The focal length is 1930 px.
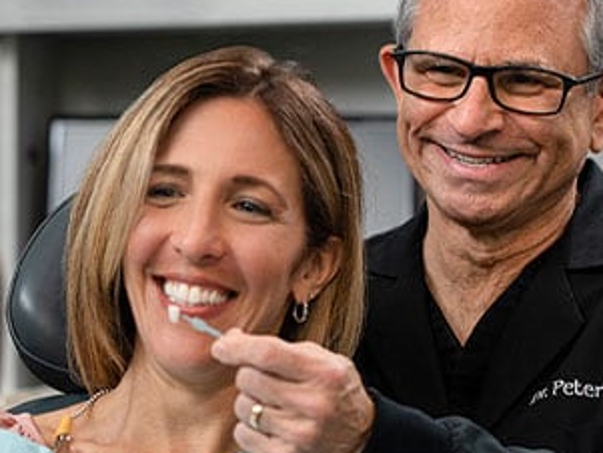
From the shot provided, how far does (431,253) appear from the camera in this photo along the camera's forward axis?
73.8 inches

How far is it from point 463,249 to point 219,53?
0.34 m

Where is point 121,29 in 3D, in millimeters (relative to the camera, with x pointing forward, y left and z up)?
(3041, 285, 313)

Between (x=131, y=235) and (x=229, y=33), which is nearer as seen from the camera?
(x=131, y=235)

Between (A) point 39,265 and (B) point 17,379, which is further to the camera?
(B) point 17,379

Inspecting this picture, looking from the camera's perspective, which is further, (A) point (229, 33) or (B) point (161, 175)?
(A) point (229, 33)

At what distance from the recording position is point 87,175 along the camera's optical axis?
1.63 m

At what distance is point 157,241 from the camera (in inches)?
59.9

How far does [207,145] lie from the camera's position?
156 cm

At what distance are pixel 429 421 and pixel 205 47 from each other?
2048mm

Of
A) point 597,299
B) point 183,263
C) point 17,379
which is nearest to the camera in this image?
point 183,263

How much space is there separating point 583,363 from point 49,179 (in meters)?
1.59

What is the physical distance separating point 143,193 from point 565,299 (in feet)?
1.53

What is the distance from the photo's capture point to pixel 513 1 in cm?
170

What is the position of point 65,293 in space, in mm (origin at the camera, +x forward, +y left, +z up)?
(1710, 211, -60)

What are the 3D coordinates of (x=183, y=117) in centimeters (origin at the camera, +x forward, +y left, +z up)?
(158, 10, 9)

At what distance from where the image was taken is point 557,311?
1.80m

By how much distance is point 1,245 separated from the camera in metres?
3.10

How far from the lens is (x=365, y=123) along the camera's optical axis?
3.12m

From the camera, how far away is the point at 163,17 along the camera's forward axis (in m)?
3.02

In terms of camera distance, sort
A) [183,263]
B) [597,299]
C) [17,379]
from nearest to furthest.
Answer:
1. [183,263]
2. [597,299]
3. [17,379]

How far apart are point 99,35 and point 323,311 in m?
1.72

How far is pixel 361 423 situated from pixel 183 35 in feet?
6.81
